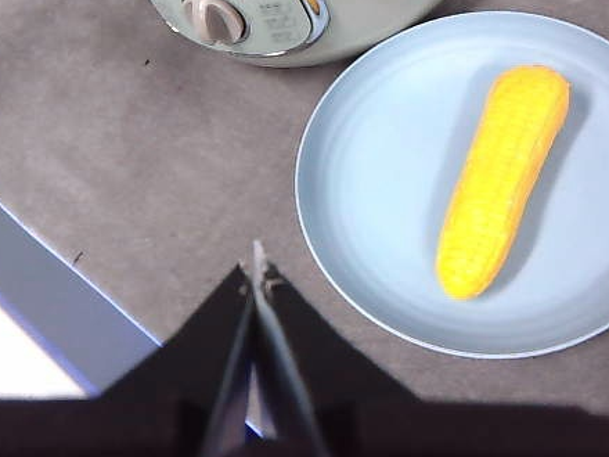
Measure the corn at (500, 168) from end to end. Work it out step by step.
True size ≈ 13.0 cm
Endpoints: (448, 293), (543, 66)
Size in the image = √((543 − 448)² + (293 − 66)²) = 246 px
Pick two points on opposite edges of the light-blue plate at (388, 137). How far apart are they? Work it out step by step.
True size ≈ 19.6 cm
Endpoints: (491, 13), (491, 356)
Size in the image = 356 − 13 = 343 px
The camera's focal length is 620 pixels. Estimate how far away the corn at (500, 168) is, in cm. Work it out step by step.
Depth = focal length × true size ÷ size in the image = 620 × 13.0 ÷ 246 = 32.8 cm
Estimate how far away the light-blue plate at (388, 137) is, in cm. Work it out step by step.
Depth = focal length × true size ÷ size in the image = 620 × 19.6 ÷ 343 = 35.4 cm
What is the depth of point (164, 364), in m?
0.087
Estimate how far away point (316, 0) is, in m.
0.340
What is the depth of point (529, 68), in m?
0.336
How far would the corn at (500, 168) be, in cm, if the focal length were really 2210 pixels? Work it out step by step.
Depth = focal length × true size ÷ size in the image = 2210 × 13.0 ÷ 246 = 116.8 cm
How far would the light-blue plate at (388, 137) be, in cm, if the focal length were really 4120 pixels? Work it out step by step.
Depth = focal length × true size ÷ size in the image = 4120 × 19.6 ÷ 343 = 235.4 cm
